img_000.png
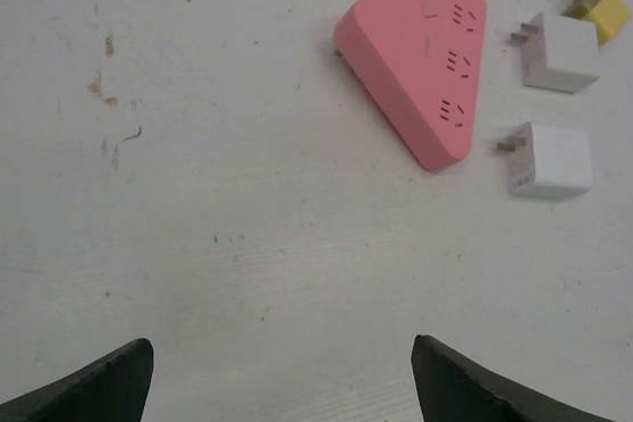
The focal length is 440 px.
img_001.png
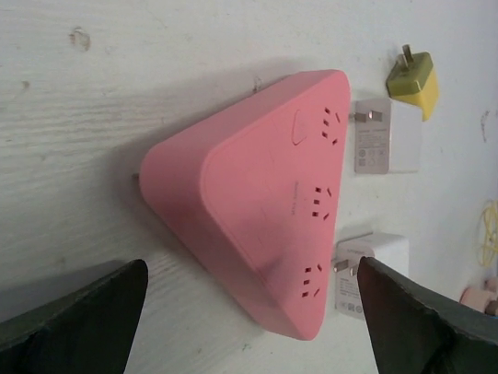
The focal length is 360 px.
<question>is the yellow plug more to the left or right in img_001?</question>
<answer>right</answer>
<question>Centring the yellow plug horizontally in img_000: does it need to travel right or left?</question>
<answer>left</answer>
